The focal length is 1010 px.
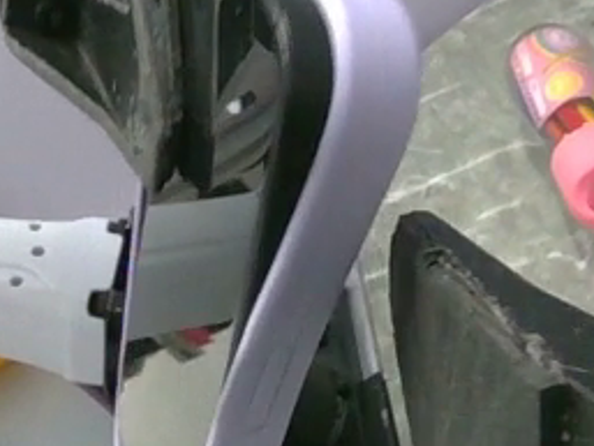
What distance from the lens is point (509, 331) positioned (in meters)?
0.098

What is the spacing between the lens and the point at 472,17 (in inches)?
27.00

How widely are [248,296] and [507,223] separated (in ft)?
1.393

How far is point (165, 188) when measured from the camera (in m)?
0.183

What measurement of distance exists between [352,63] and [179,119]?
0.068 metres

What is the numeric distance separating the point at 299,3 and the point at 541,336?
0.177ft

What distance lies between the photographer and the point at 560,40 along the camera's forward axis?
53.1 cm

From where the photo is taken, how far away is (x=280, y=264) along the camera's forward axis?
127 mm

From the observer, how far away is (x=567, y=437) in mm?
80

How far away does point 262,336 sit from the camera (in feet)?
0.442

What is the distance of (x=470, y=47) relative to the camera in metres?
0.665

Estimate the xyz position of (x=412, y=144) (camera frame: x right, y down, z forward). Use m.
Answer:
(0.072, -0.051, 0.646)

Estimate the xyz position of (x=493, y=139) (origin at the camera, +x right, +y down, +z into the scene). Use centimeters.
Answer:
(11.3, -5.0, 59.4)

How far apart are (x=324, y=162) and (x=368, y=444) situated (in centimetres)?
40.9

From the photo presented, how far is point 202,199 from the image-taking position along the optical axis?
181 mm

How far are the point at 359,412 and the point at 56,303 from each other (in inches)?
6.66

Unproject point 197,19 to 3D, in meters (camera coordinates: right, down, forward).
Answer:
(-0.018, -0.037, 0.180)
